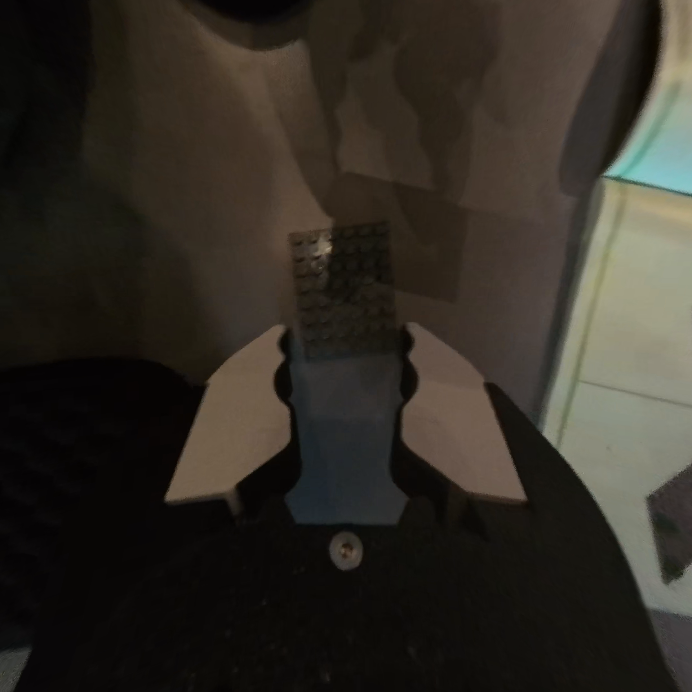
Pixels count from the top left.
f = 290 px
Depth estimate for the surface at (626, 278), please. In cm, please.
about 14.2 cm
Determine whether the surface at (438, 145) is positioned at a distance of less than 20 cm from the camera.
yes
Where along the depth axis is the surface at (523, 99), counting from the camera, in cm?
about 14.6 cm
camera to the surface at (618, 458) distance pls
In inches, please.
about 5.6 in
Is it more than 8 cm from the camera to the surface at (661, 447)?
yes
